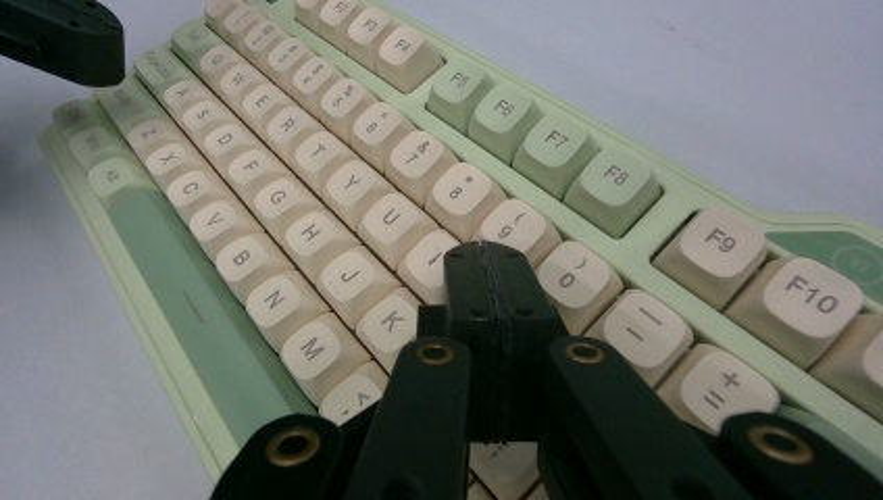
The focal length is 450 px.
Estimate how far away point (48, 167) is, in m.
0.211
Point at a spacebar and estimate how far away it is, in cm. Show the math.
Position in the image: (255, 394)
Opposite edges: (174, 330), (230, 293)
Size in the image = √((230 - 174)² + (330 - 293)²) = 67 px
Actual size ≈ 1.8 cm
Distance = focal length · actual size / size in the image = 450 · 1.8 / 67 = 12.1 cm
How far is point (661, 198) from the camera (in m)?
0.118
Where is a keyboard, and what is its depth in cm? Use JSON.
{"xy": [311, 146], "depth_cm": 14.6}
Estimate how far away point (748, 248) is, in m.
0.098
